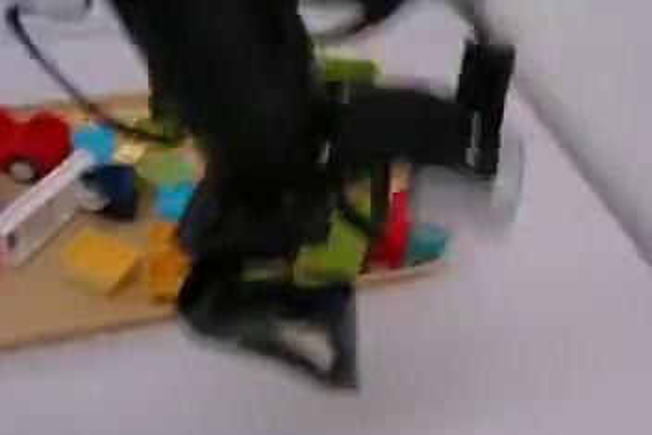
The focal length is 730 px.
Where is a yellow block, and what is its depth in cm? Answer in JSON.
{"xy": [102, 260], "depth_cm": 51.3}
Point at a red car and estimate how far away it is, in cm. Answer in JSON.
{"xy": [10, 141], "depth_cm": 57.7}
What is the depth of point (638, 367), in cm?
54.3
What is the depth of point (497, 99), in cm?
29.8
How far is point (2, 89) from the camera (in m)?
0.677
